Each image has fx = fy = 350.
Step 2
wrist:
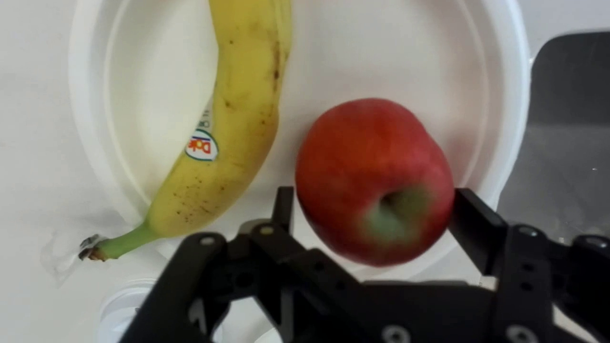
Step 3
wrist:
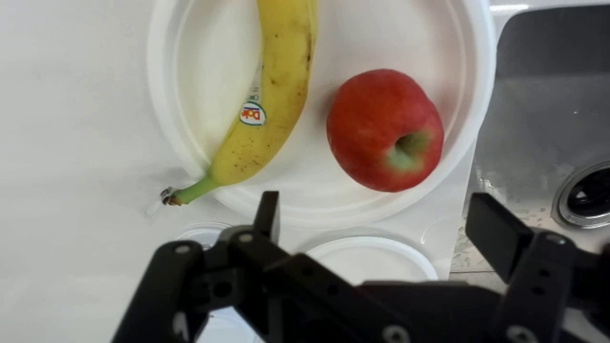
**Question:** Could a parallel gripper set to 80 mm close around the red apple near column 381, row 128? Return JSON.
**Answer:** {"estimate": true}

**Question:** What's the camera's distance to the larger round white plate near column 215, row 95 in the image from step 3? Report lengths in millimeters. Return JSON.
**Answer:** {"estimate_mm": 242}

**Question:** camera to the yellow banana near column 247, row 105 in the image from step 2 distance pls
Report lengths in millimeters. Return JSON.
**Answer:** {"estimate_mm": 157}

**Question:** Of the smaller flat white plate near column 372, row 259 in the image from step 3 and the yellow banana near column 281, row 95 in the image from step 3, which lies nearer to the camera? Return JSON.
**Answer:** {"estimate": "yellow banana"}

